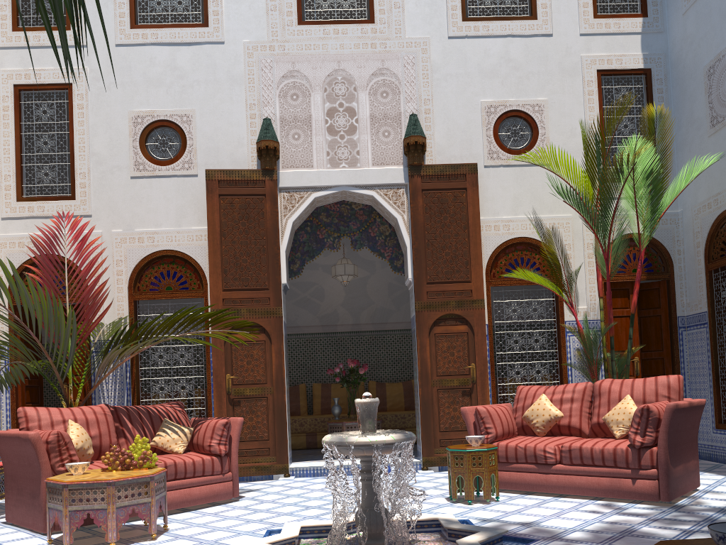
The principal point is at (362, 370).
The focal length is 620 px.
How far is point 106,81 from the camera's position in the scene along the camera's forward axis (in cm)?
513

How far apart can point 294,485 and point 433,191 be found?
8.62ft

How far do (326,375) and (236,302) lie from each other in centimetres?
254

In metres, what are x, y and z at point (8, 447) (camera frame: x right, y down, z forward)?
(-1.97, 0.43, 3.45)

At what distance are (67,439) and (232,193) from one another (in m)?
2.54

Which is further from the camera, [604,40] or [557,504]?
[604,40]

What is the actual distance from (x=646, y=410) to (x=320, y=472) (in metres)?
2.62

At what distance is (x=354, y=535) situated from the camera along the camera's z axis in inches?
120

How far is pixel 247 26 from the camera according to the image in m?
5.19

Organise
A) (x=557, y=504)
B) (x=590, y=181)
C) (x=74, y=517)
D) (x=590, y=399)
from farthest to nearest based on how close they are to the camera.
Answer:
1. (x=590, y=181)
2. (x=590, y=399)
3. (x=557, y=504)
4. (x=74, y=517)

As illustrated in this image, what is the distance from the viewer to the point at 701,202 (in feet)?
16.2

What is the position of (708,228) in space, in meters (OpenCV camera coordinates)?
(2.70, -1.11, 4.85)

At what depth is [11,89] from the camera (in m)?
5.09

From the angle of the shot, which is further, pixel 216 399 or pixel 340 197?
pixel 340 197

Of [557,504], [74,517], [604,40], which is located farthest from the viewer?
[604,40]

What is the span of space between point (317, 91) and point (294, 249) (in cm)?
131

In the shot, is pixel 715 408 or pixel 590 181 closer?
pixel 590 181

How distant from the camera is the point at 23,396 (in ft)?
16.6

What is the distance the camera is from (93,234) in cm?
507

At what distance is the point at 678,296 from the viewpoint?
5.23 m

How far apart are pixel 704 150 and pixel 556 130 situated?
1150 mm

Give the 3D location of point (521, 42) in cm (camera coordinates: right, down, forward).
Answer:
(134, -278, 527)

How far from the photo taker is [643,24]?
5304mm
